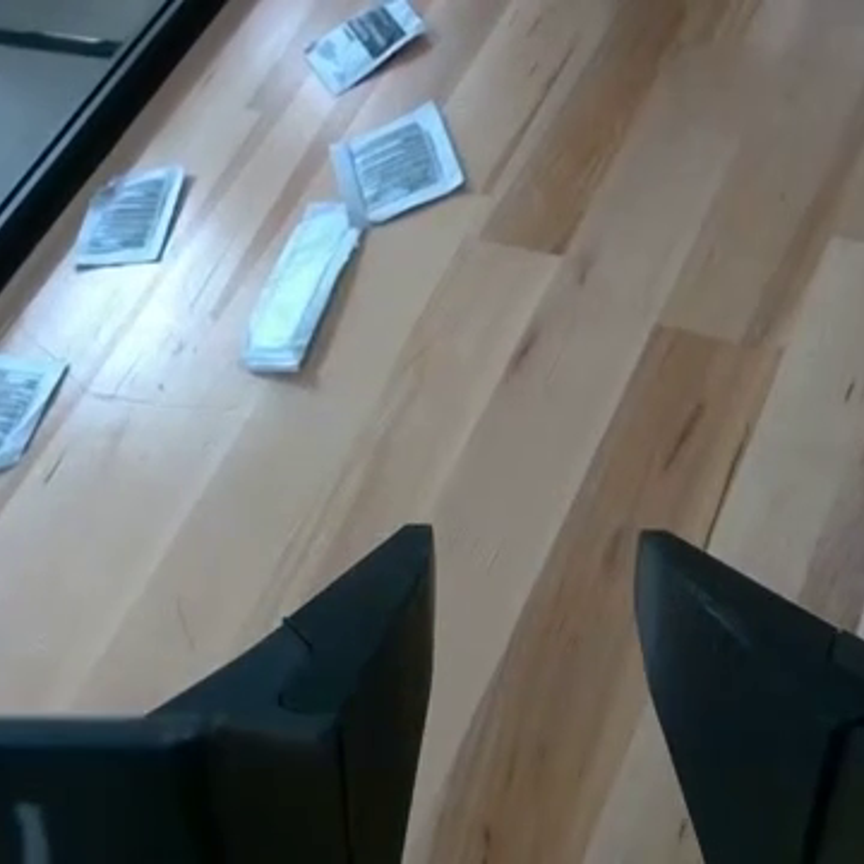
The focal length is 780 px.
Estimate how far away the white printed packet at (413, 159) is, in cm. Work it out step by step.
Physical size ≈ 5.4 cm
Endpoints: (341, 192), (453, 142)
Size in the image = √((453 − 341)² + (192 − 142)²) = 123 px
Depth = focal length × physical size / size in the image = 780 × 5.4 / 123 = 34.2 cm
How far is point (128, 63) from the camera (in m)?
0.421
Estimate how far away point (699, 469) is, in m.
0.242
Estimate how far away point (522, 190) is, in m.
0.316
